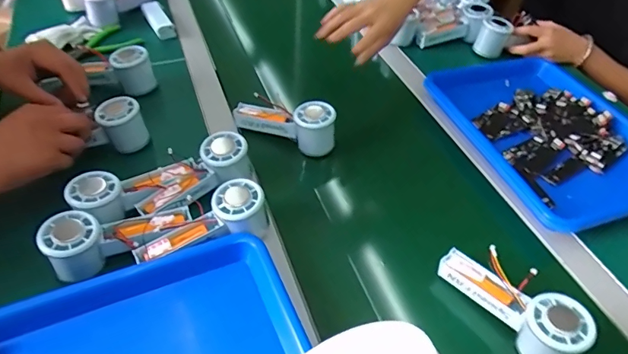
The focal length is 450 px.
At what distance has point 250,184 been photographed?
51.4cm

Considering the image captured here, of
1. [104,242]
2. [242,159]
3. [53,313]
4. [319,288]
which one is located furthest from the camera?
[319,288]

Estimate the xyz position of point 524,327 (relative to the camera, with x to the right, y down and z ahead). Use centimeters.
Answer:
(21.0, 15.0, 44.7)

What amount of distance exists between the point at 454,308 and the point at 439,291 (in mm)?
25

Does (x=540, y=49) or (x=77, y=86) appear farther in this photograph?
(x=540, y=49)

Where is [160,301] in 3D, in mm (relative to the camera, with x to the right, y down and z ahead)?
(-165, 134, 480)

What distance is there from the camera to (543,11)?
0.903m

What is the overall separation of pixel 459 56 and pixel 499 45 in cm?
8.4

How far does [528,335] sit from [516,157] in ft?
0.867

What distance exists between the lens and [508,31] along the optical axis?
828mm

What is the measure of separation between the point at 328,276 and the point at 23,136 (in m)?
0.684

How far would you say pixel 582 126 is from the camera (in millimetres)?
662

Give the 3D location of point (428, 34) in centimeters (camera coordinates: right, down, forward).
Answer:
(21.8, -27.1, 85.3)

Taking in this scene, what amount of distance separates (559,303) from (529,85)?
479 mm

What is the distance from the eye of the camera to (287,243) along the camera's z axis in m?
0.940

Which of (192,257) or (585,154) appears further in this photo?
(585,154)

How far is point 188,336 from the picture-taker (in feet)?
1.662

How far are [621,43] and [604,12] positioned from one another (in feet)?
0.233

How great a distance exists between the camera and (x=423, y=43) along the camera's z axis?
33.80 inches

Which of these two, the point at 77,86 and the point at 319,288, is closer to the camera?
the point at 77,86

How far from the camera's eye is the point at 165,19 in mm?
783

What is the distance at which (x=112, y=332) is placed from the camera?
1.536 feet

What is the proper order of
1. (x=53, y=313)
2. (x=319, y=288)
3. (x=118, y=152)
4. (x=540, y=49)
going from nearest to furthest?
(x=53, y=313) < (x=118, y=152) < (x=540, y=49) < (x=319, y=288)
